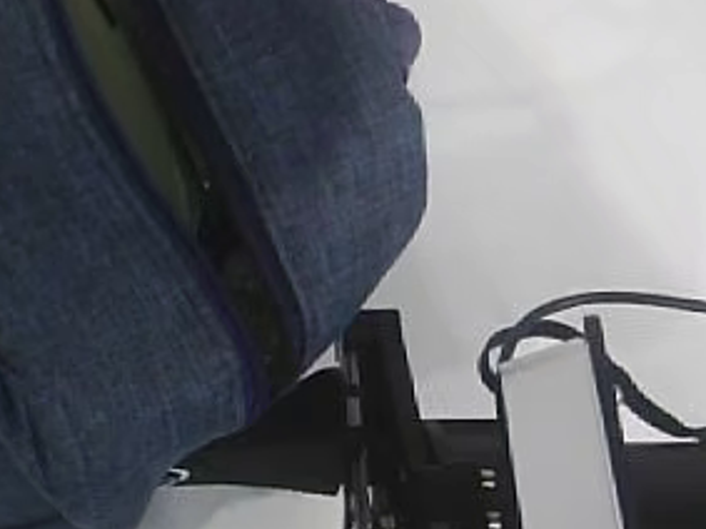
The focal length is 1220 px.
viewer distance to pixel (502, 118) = 53 cm
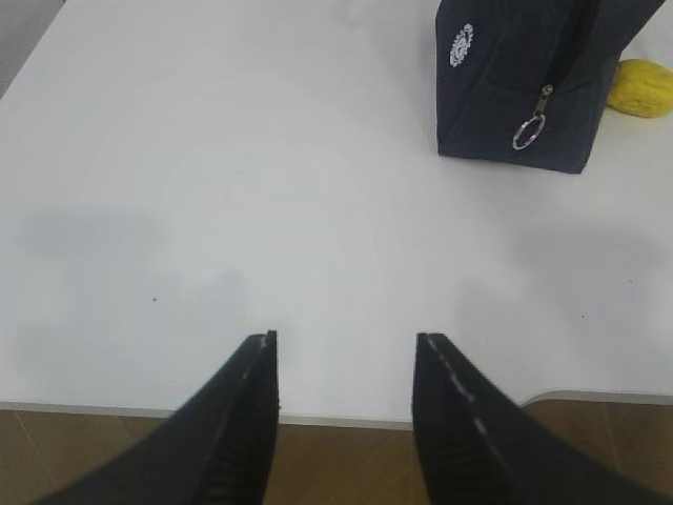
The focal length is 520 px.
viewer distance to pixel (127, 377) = 33 cm
